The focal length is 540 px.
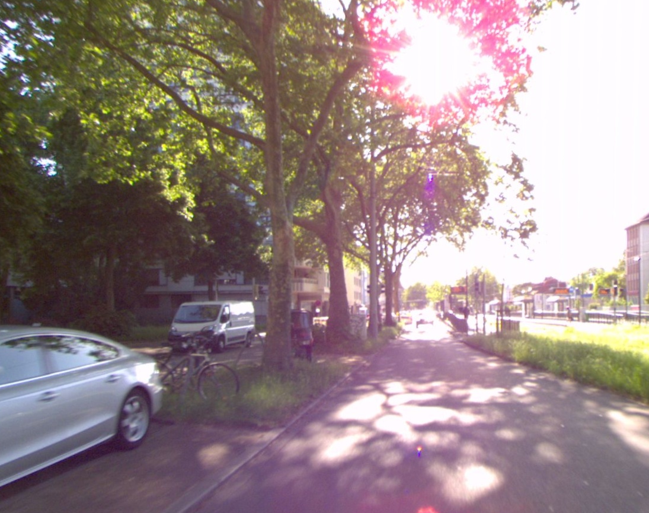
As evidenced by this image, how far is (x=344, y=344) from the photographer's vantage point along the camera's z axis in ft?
65.0

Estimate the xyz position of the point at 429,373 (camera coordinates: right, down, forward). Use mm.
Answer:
(2843, 3038, 13450)

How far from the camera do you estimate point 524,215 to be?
22.7 meters

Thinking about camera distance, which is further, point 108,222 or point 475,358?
point 108,222

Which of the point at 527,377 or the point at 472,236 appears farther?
the point at 472,236

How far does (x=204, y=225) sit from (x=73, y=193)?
781cm

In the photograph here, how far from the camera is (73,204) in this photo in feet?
90.4

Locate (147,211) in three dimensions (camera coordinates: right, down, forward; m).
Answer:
(-7.82, -1.94, 27.88)

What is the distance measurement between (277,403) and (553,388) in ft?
17.7

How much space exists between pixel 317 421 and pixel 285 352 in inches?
142

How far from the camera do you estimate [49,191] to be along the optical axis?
28.3 metres

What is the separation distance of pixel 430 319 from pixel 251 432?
46.3 meters

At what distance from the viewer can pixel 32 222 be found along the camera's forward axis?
20.6 m

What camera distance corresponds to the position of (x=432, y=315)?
5312 centimetres

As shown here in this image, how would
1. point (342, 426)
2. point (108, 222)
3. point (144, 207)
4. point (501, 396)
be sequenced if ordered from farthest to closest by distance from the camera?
point (108, 222), point (144, 207), point (501, 396), point (342, 426)

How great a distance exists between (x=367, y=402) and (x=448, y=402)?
1.56m

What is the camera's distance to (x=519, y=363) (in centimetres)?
1419

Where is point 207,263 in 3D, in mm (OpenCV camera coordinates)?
(-7318, 657, 39052)

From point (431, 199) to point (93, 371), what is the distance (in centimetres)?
3723

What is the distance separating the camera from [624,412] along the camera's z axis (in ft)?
23.9

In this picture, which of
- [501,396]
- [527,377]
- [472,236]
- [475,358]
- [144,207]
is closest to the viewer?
[501,396]

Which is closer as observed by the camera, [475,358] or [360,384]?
[360,384]

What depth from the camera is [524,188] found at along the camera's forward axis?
22.9 m
